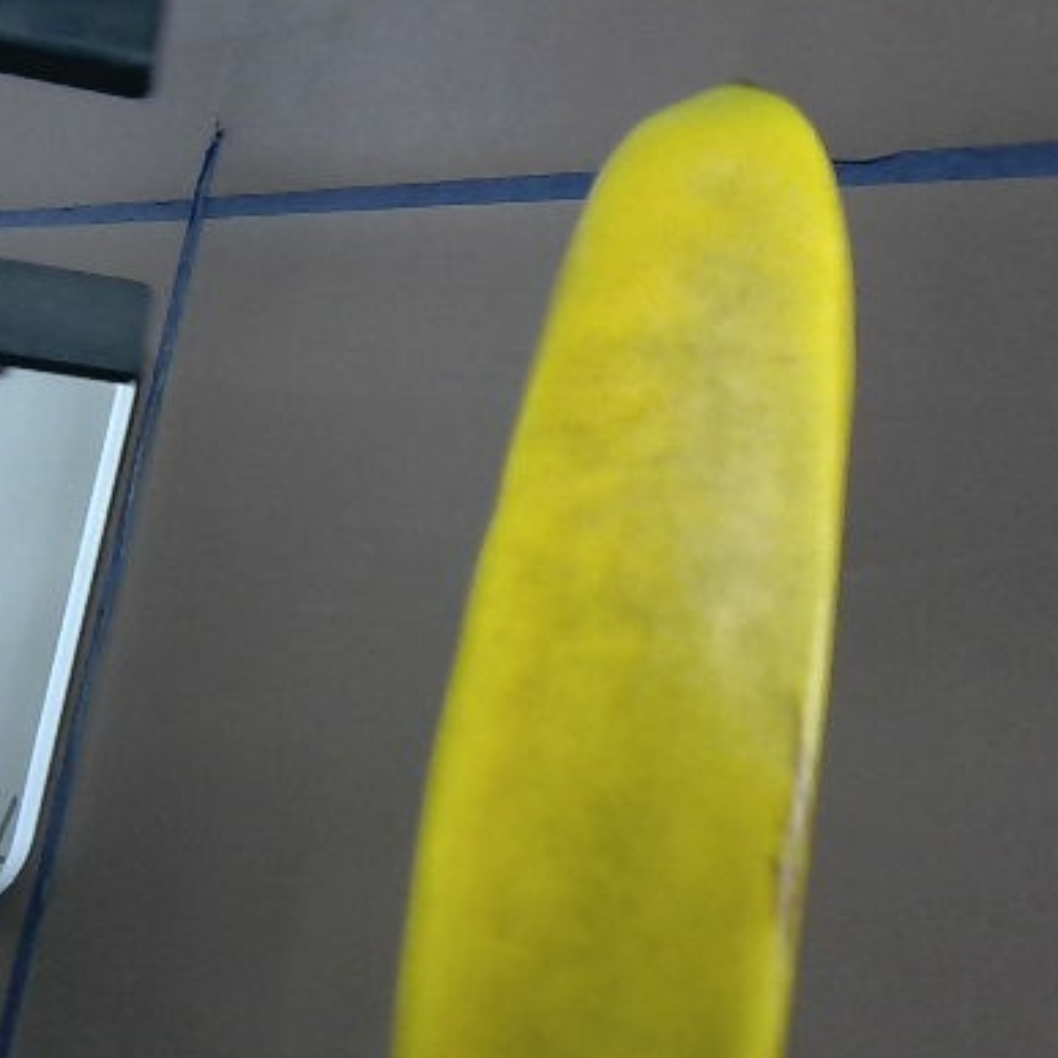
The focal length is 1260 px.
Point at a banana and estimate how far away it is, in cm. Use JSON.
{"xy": [594, 980], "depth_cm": 10.3}
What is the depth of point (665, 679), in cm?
10.8
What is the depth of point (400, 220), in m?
0.494
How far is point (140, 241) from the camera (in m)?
0.593
